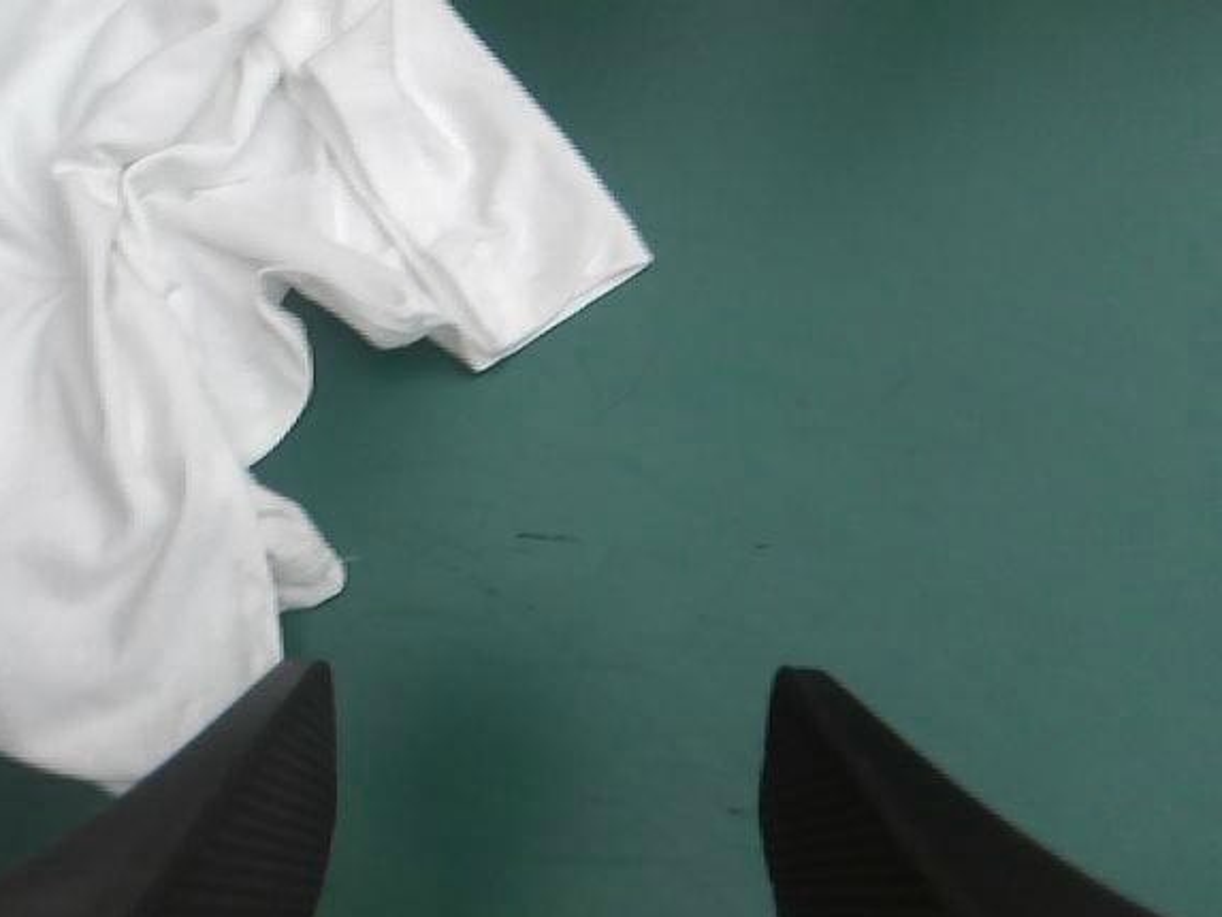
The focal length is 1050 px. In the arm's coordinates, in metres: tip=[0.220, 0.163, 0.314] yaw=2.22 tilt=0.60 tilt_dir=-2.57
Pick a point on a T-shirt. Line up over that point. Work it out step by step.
T-shirt: pixel (94, 384)
Going straight down, the gripper lands at: (499, 725)
Gap right in the image ≈ -0.126 m
Gap up in the image ≈ 0.099 m
Image right, in the arm's axes = (cos(yaw), sin(yaw)) = (cos(2.22), sin(2.22)) = (-0.605, 0.797)
Image up, in the arm's axes = (-sin(yaw), cos(yaw)) = (-0.797, -0.605)
Move = gap right * image right + gap up * image up = -0.126 * (-0.605, 0.797) + 0.099 * (-0.797, -0.605) = (-0.003, -0.160) m
Target = tip + move = (0.220, 0.163) + (-0.003, -0.160) = (0.217, 0.003) m
Distance to move = sqrt((-0.003)^2 + (-0.160)^2) = 0.160 m
Lined up before the move (within 0.02 m)? 0.160 >= 0.02, so no
